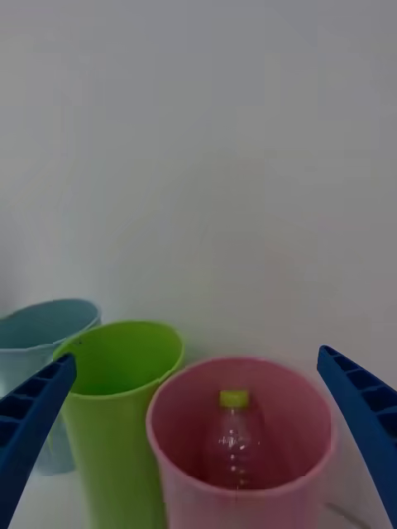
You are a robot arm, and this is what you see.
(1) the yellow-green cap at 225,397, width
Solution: 1.8 centimetres
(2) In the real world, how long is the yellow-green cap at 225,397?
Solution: 3.2 centimetres
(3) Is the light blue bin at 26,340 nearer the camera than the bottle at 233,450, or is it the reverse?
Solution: the bottle
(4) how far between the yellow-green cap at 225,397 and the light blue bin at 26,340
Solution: 35.4 centimetres
